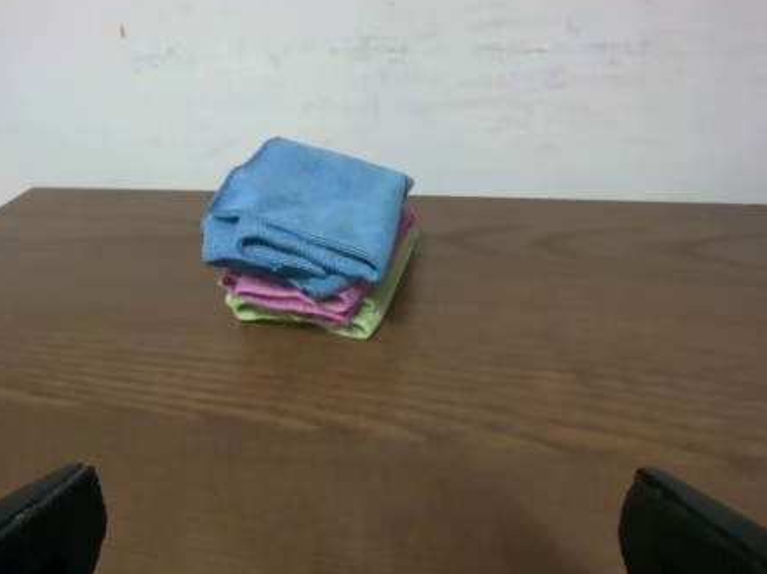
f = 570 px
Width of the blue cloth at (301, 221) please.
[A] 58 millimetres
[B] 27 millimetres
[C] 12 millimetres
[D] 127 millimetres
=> D
